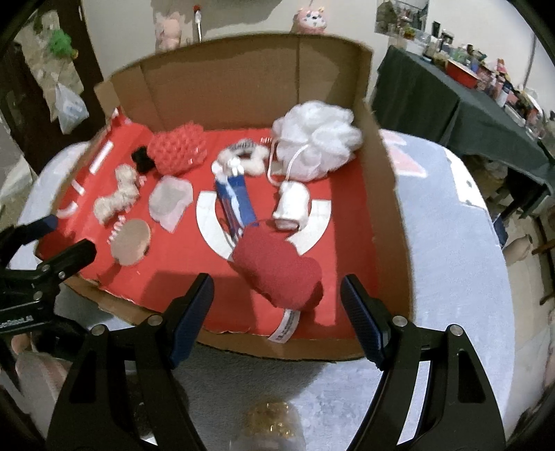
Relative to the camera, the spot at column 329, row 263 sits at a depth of 18 cm.
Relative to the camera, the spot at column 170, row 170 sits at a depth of 21 cm.
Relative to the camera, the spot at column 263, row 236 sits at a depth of 15 cm.
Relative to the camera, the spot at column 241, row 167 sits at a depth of 23 cm.
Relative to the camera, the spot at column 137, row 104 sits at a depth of 24 cm.
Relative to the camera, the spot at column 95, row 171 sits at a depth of 22 cm.
